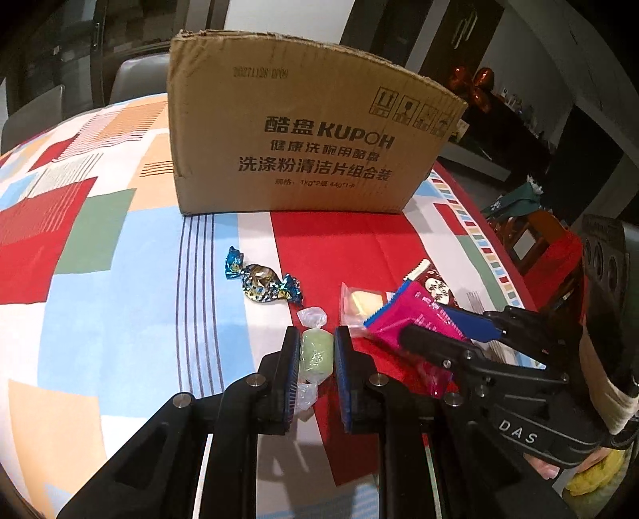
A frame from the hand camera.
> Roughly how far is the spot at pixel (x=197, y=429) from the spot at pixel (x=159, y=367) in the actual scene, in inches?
3.3 inches.
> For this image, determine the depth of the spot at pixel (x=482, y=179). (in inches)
101.4 inches.
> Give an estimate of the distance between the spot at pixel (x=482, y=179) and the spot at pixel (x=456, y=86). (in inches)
55.9 inches.
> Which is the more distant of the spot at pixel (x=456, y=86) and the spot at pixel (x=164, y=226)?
The spot at pixel (x=456, y=86).
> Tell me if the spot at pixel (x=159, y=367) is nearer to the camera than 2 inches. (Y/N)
N.
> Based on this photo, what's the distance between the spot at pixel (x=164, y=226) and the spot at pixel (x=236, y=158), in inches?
3.5 inches.
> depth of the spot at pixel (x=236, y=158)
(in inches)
6.2 inches.
